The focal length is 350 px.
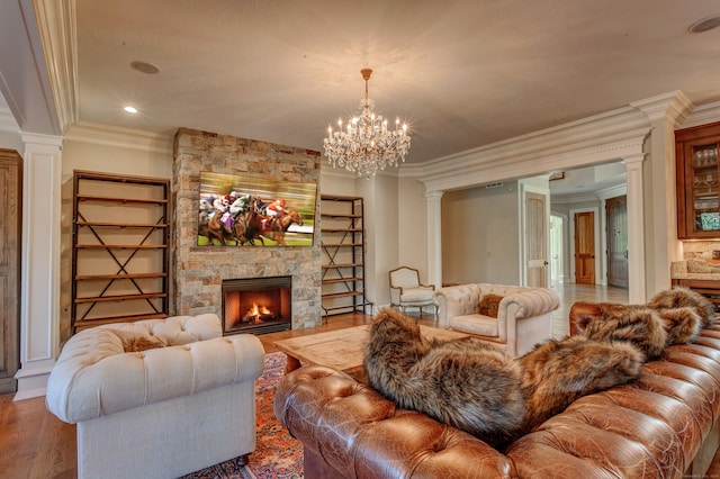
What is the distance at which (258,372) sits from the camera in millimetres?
2008

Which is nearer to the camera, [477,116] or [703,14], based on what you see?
[703,14]

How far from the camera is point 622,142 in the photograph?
4152 mm

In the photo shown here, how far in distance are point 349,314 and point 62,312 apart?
13.6ft

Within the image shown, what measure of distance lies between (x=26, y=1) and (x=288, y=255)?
13.1 feet

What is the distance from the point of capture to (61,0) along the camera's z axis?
6.96 ft

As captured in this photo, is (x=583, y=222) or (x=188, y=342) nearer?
(x=188, y=342)

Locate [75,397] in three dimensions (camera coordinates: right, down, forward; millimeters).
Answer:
(-1196, 666, 1486)

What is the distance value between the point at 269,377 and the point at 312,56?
9.66ft

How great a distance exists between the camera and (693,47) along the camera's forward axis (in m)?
2.82

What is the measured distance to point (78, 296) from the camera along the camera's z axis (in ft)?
14.2

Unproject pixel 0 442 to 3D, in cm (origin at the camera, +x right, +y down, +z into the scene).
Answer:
(-245, 138, 241)

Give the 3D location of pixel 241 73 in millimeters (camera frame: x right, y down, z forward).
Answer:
(-1067, -1491, 3172)

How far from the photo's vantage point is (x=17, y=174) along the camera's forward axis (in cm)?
330

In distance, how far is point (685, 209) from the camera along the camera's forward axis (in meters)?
3.90

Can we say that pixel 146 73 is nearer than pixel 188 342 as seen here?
No

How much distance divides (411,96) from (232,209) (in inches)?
110

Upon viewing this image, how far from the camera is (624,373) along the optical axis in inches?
42.9

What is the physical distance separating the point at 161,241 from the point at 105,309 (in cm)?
107

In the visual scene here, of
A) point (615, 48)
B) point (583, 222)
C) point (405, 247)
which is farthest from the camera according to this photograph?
point (583, 222)

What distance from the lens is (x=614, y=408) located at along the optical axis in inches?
36.8

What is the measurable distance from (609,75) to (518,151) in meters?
1.89

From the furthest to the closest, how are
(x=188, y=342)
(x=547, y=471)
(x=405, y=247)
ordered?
1. (x=405, y=247)
2. (x=188, y=342)
3. (x=547, y=471)
